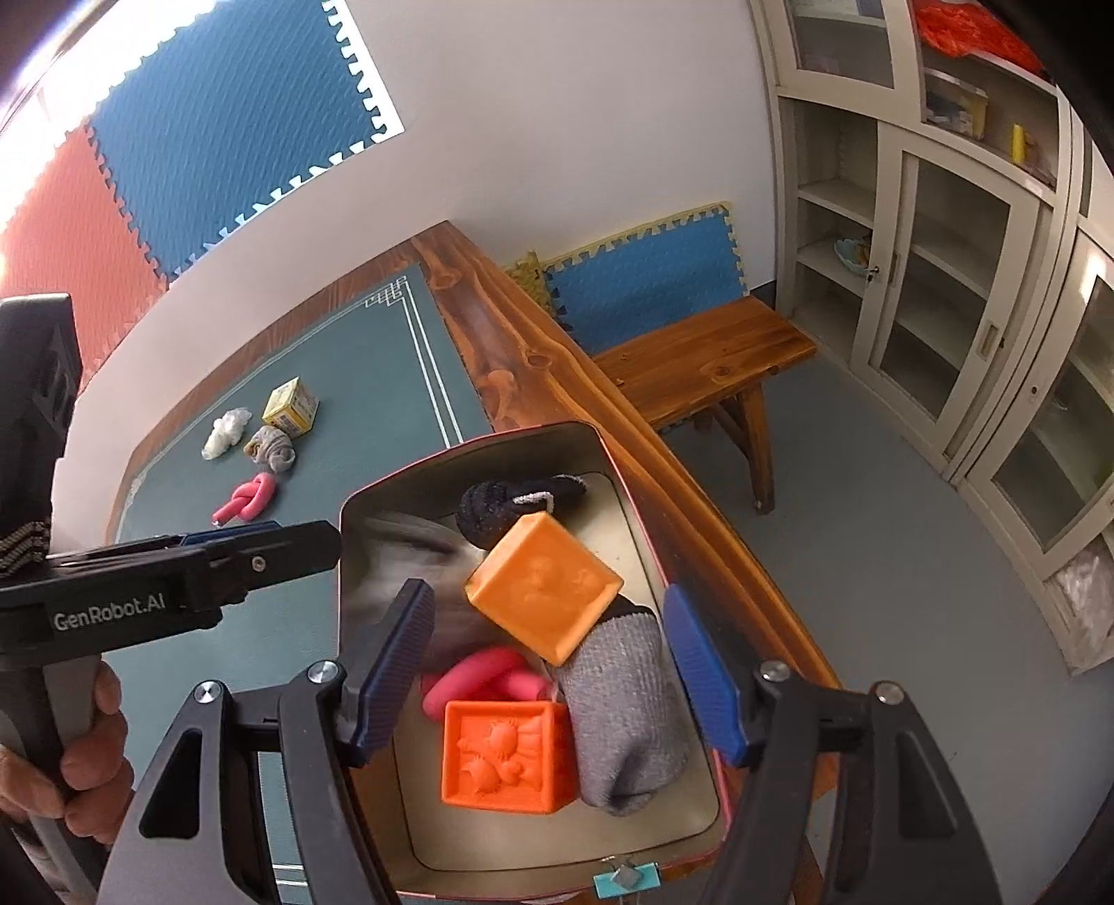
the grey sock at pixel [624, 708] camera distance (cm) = 15.8
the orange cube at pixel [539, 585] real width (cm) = 6.0
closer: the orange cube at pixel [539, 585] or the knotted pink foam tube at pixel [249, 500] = orange cube
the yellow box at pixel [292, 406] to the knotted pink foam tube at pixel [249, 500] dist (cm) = 11.2
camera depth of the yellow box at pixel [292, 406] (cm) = 40.2
